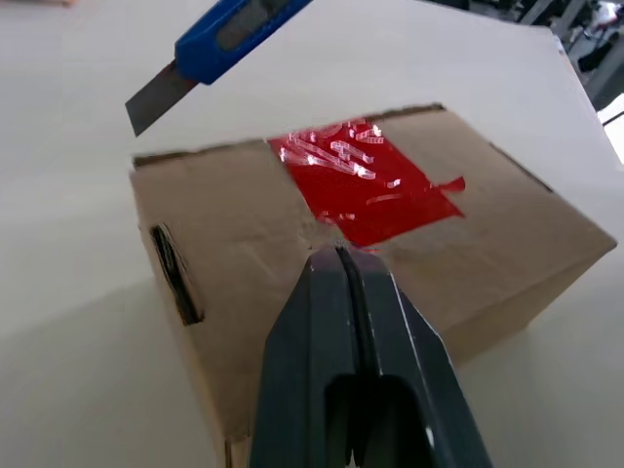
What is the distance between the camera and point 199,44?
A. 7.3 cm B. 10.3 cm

B. 10.3 cm

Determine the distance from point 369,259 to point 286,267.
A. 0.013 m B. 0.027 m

B. 0.027 m

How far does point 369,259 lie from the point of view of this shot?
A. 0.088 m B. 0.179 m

A. 0.088 m

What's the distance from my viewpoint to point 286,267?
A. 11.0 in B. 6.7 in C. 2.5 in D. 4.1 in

D. 4.1 in

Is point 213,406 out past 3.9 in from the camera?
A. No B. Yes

A. No

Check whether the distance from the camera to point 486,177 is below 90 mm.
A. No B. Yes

A. No

